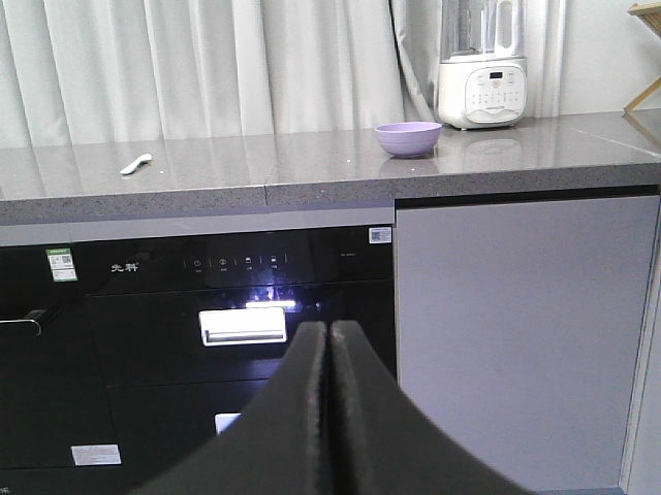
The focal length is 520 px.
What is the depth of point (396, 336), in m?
1.01
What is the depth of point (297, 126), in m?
1.52
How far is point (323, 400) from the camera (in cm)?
9.7
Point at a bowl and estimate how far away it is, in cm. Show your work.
Position in the image: (405, 139)
Edge pixels: (378, 139), (437, 139)
Span in pixels = 437 - 378 = 59 px
Real span ≈ 11.5 cm
Distance = focal length × real span / span in pixels = 520 × 11.5 / 59 = 101.4 cm
